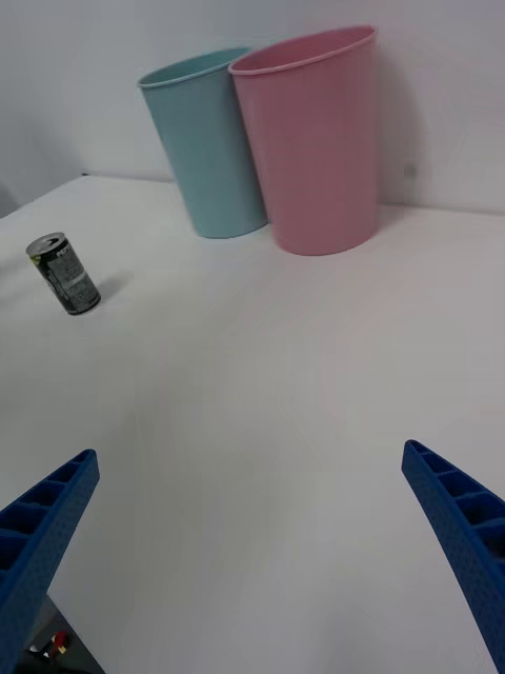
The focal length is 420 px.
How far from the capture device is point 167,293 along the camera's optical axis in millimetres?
565

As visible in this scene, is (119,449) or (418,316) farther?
(418,316)

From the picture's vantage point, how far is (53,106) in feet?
3.259

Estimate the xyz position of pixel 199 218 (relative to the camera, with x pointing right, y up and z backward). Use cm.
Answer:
(-7.5, 18.7, -63.8)

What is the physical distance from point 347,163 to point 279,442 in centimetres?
32.1

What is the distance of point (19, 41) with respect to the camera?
2.993 ft

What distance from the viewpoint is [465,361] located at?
1.189 ft

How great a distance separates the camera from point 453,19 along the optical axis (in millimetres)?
414

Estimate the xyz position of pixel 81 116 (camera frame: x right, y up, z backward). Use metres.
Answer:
(-0.386, 0.518, -0.948)

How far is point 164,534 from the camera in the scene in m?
0.311

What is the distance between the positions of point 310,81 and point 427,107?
0.170 metres

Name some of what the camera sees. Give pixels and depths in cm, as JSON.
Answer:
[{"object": "pink bin", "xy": [314, 138], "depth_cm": 44.4}, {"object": "light blue bin", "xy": [206, 142], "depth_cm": 54.6}]

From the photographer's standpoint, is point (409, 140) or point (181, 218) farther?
point (181, 218)

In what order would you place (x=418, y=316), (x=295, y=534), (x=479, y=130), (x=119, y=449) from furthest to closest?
1. (x=479, y=130)
2. (x=418, y=316)
3. (x=119, y=449)
4. (x=295, y=534)

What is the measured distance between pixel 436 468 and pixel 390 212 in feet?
1.722

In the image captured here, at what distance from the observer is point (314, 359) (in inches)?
16.09

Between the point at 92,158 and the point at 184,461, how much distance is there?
3.109ft

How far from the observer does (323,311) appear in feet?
1.505
